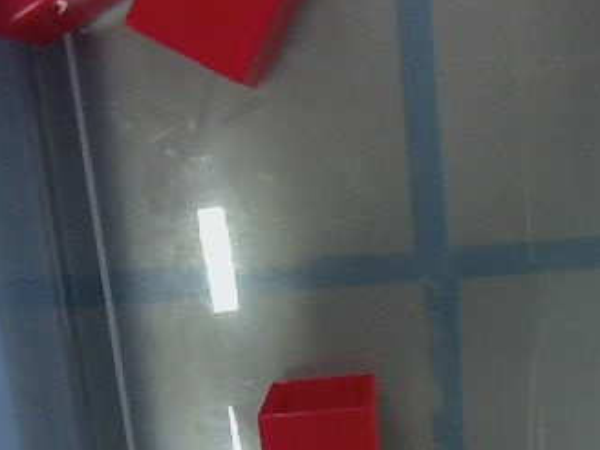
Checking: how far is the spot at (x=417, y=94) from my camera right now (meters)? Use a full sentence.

The picture puts the spot at (x=417, y=94) at a depth of 0.251m.

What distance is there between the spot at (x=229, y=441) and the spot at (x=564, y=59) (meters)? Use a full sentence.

A straight line from the spot at (x=229, y=441) to the spot at (x=564, y=59) would be 0.155m long.

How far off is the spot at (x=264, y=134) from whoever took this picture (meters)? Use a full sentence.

The depth of the spot at (x=264, y=134) is 0.256m.

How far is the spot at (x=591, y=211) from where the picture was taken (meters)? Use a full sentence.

The camera sees the spot at (x=591, y=211) at a depth of 0.251m.

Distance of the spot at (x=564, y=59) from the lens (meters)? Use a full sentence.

The distance between the lens and the spot at (x=564, y=59) is 0.246m.

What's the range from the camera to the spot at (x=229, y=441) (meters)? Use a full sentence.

Seen from the camera, the spot at (x=229, y=441) lies at a depth of 0.268m.

